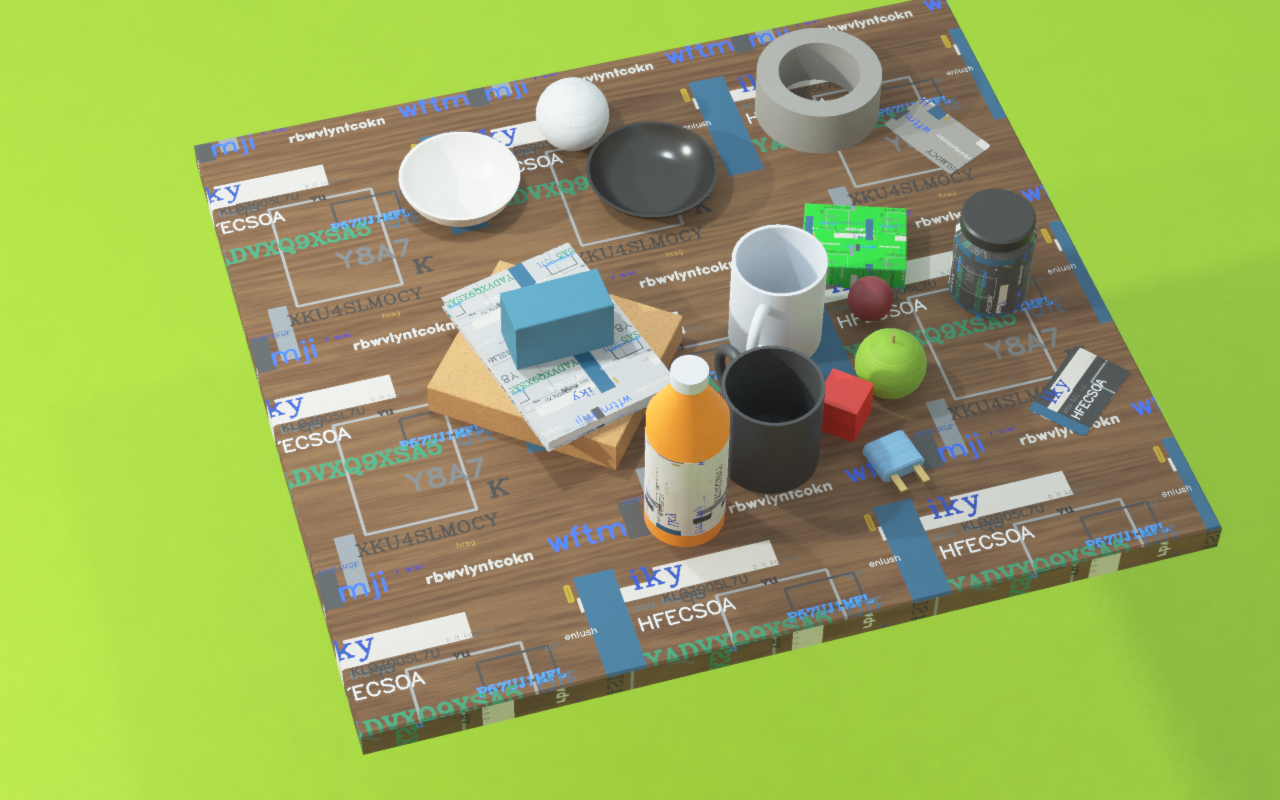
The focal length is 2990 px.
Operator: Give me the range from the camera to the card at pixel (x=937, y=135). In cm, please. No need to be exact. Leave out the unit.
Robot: 276
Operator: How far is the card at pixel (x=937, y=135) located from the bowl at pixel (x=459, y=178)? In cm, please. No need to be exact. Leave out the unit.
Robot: 44
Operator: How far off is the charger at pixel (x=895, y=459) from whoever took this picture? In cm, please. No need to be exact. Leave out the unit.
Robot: 251
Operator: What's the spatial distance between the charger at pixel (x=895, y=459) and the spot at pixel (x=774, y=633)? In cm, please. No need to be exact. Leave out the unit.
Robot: 20
